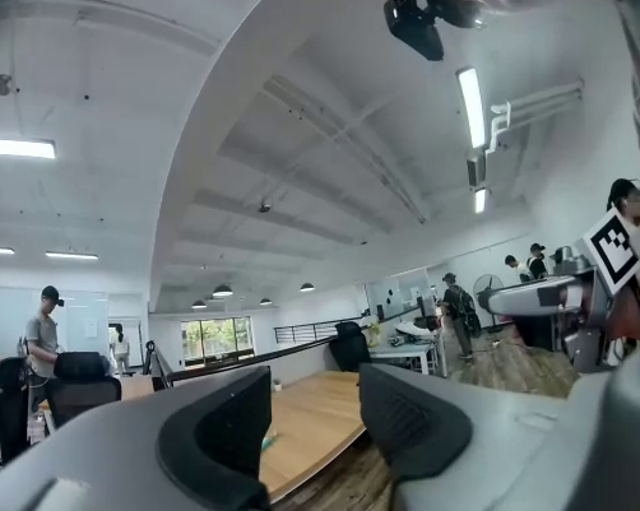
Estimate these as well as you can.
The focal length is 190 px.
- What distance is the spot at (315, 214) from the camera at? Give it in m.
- 4.96 m
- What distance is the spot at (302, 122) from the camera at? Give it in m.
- 2.38 m
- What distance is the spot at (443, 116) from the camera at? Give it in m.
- 2.24 m
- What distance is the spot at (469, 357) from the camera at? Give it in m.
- 2.76 m
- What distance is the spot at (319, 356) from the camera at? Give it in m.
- 1.66 m
